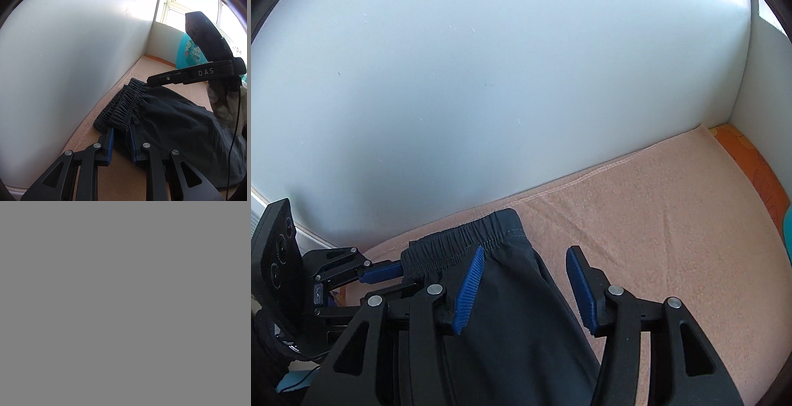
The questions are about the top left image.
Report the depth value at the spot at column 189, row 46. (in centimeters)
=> I'd say 27.9cm.
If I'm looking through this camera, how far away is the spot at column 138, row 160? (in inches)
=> It's about 2.5in away.
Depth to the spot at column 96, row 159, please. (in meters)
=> Its depth is about 0.063m.
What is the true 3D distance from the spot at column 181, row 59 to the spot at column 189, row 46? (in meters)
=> Around 0.078m.
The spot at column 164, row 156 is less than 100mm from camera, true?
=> Yes
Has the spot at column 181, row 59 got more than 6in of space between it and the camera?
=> Yes
